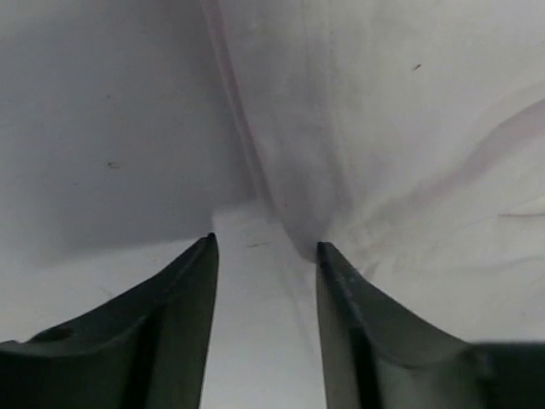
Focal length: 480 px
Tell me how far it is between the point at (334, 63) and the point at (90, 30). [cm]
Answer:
Roughly 6.2 cm
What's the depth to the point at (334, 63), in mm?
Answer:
Roughly 128 mm
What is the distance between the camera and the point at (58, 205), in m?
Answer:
Roughly 0.136 m
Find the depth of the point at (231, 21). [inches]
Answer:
Roughly 4.6 in
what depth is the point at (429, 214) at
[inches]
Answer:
Roughly 6.5 in
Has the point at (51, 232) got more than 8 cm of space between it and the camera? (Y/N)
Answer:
Y
